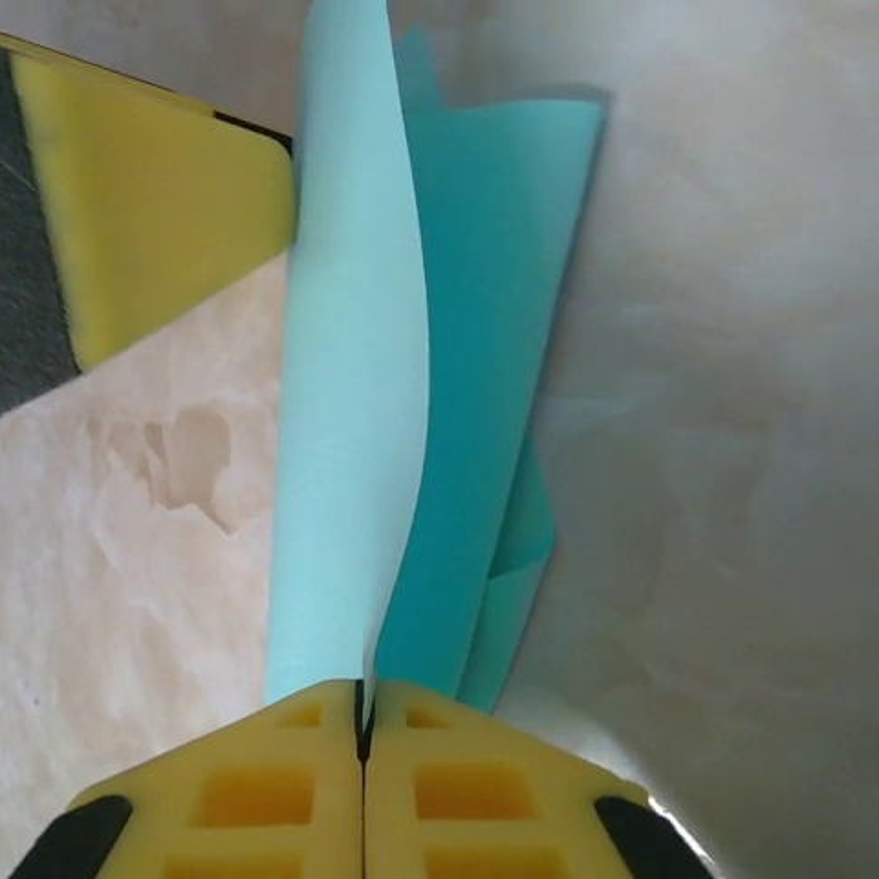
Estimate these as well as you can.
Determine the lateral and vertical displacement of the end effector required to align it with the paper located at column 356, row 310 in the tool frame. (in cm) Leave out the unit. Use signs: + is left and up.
0.1, 4.6
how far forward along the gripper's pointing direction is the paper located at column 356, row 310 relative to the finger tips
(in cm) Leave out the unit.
2.8
